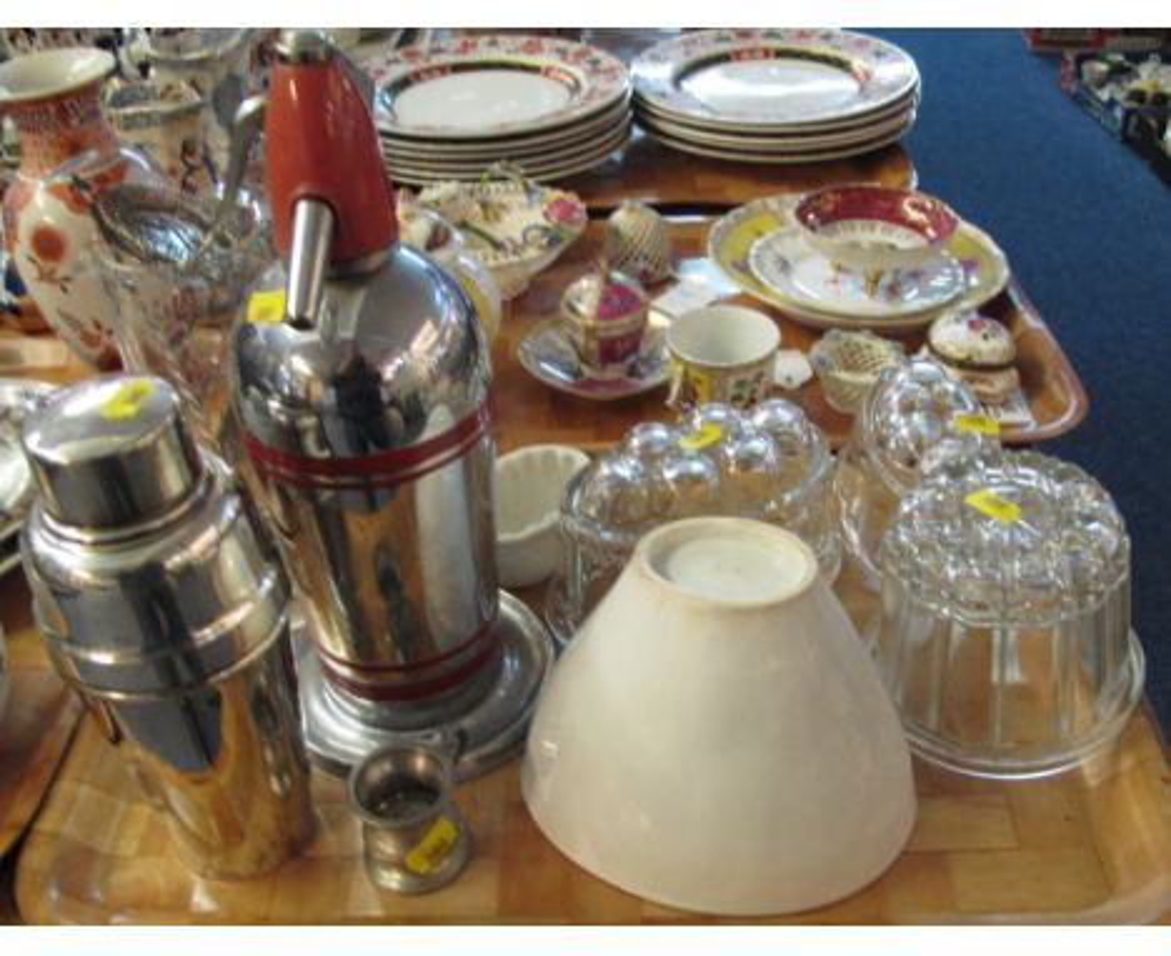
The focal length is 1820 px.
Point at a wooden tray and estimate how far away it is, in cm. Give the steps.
Position in the image: (614, 419)
Endpoints: (494, 364), (1074, 374)
Apparent span = sqrt((1074 - 494)**2 + (374 - 364)**2) = 580 px
Real span ~ 35.2 cm
Depth = focal length * real span / apparent span = 1820 * 35.2 / 580 = 110.5 cm
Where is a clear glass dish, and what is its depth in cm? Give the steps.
Position in the image: (1009, 616)
Endpoints: (1002, 454), (1014, 774)
Apparent span = sqrt((1014 - 1002)**2 + (774 - 454)**2) = 320 px
Real span ~ 14.7 cm
Depth = focal length * real span / apparent span = 1820 * 14.7 / 320 = 83.6 cm
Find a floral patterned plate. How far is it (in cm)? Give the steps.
Position in the image: (781, 218)
Endpoints: (709, 246), (1004, 284)
Apparent span = sqrt((1004 - 709)**2 + (284 - 246)**2) = 297 px
Real span ~ 20.6 cm
Depth = focal length * real span / apparent span = 1820 * 20.6 / 297 = 126.2 cm
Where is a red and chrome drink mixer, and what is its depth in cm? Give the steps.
Position in the image: (374, 444)
Endpoints: (294, 33), (464, 774)
Apparent span = sqrt((464 - 294)**2 + (774 - 33)**2) = 760 px
Real span ~ 31.8 cm
Depth = focal length * real span / apparent span = 1820 * 31.8 / 760 = 76.2 cm
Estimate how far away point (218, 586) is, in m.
0.716
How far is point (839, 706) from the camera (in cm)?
74.7
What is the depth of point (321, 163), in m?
0.721
